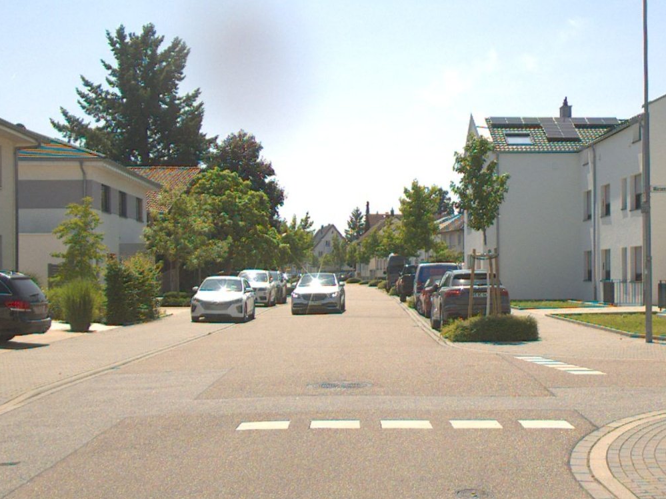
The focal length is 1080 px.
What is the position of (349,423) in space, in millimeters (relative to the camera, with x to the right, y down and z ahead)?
(155, 1626, 10541)

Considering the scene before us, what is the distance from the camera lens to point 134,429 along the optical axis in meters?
10.7

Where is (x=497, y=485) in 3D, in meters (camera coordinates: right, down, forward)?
(1.19, 1.63, 7.69)

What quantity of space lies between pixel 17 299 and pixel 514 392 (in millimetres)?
13769

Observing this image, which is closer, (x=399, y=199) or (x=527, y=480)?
(x=527, y=480)

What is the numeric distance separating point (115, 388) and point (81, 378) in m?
1.90

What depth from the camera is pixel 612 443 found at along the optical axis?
9395 millimetres

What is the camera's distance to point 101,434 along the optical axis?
10.6m

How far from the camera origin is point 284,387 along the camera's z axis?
13833mm

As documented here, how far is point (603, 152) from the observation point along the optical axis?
49.1m

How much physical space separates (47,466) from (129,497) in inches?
65.3

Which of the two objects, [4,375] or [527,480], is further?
[4,375]

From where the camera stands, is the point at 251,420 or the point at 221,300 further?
the point at 221,300

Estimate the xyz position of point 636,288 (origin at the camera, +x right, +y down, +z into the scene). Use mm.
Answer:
(12487, 1519, 43490)

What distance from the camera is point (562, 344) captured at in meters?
21.6

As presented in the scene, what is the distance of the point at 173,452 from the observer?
9.28m

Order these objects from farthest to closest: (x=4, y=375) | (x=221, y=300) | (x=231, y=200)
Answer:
(x=231, y=200)
(x=221, y=300)
(x=4, y=375)

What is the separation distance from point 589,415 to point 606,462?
267cm

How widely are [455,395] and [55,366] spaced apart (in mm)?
8212

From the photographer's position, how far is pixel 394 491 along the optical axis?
748 centimetres

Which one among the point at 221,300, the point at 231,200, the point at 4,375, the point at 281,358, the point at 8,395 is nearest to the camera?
the point at 8,395

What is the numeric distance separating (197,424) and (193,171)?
69.4m

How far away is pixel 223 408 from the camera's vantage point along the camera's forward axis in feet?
38.9
